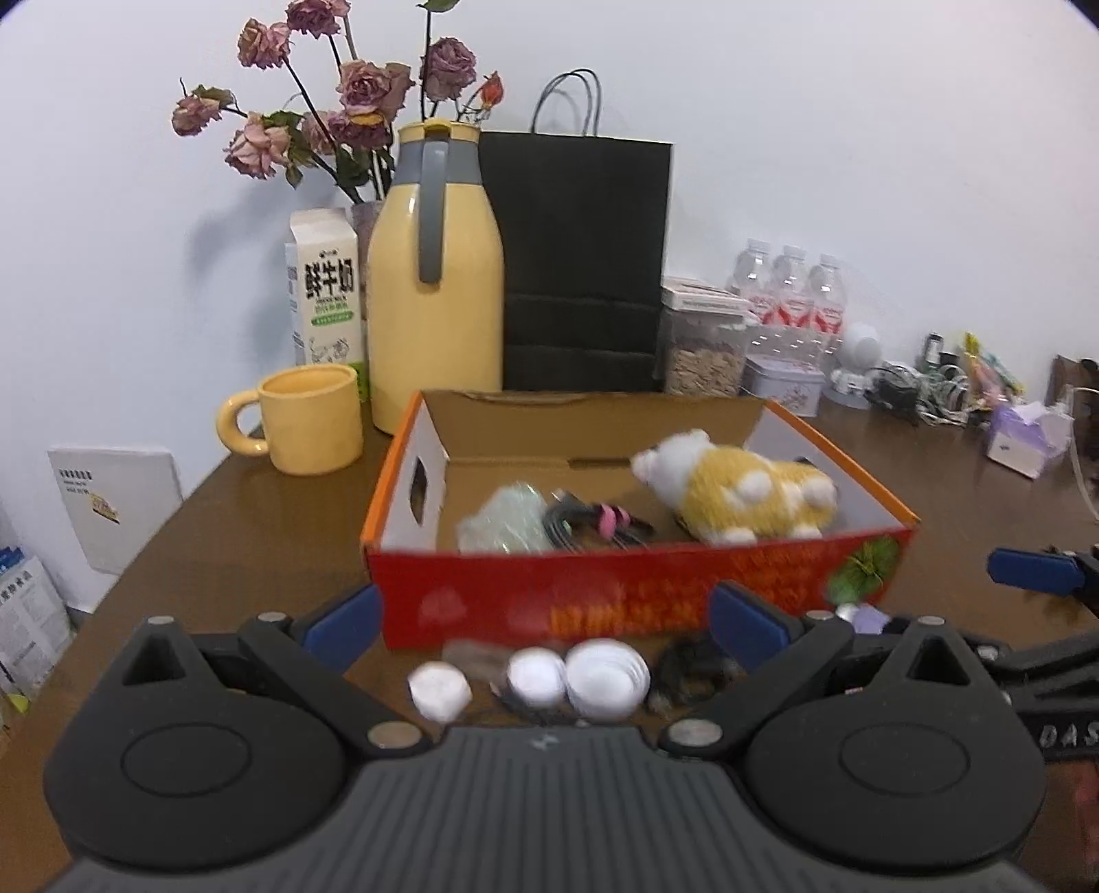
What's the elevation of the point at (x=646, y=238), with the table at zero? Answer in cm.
20.5 cm.
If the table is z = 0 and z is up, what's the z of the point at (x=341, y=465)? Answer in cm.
0.0 cm.
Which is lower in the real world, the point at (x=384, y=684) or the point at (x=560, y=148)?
The point at (x=384, y=684).
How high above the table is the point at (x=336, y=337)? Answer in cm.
8.7 cm.
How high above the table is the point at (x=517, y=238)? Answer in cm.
19.4 cm.
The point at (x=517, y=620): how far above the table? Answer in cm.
2.9 cm.
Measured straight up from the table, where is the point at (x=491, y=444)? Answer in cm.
2.3 cm.
